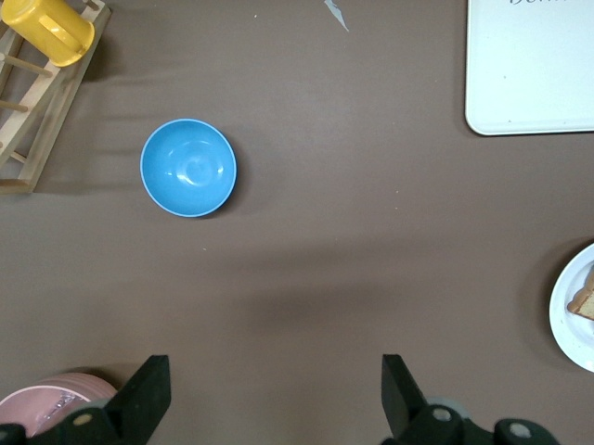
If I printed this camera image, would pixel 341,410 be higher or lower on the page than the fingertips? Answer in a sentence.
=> Pixel 341,410 is lower in the camera image.
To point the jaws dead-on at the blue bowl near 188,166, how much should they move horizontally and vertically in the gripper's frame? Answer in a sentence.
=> The sideways and vertical offset from the gripper's axis to the blue bowl near 188,166 is 0.155 meters left and 0.119 meters up.
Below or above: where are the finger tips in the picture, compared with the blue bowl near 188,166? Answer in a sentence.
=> In the picture, the finger tips are below the blue bowl near 188,166.
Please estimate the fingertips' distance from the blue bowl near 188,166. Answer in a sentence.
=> The blue bowl near 188,166 sits 0.428 meters from the gripper's fingertips.
